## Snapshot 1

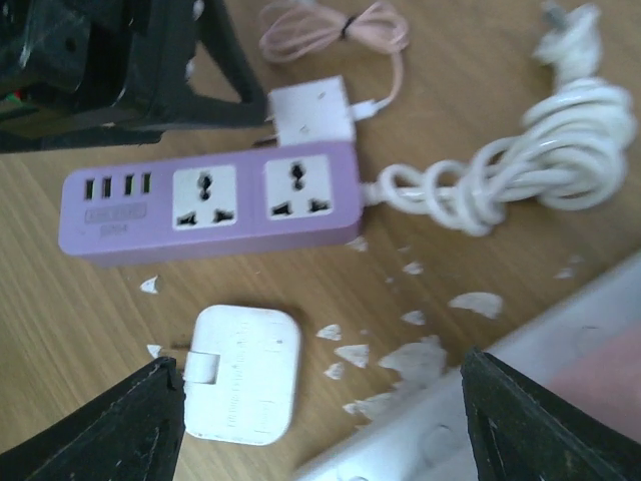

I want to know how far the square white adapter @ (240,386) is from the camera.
Around 0.194 meters
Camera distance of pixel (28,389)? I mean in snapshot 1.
Around 0.213 meters
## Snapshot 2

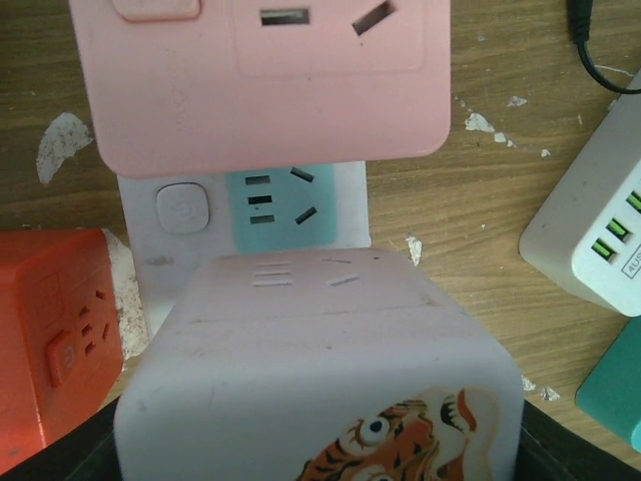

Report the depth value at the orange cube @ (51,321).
Around 0.105 meters
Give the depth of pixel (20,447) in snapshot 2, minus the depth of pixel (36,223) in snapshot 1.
-0.141 meters
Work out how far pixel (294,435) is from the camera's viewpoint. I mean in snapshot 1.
Around 0.201 meters
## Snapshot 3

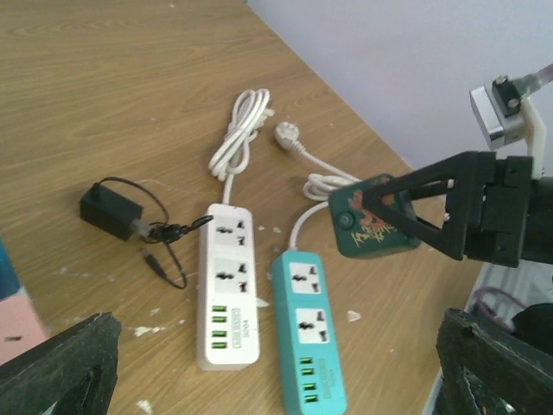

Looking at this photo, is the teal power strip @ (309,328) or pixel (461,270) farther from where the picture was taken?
Pixel (461,270)
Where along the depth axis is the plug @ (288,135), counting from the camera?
Around 0.479 meters
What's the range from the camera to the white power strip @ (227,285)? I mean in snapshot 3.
Around 0.317 meters
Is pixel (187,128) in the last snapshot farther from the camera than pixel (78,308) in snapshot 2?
Yes
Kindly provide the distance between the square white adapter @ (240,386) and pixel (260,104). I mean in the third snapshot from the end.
Around 0.135 meters
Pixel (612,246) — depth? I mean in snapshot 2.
Around 0.152 meters
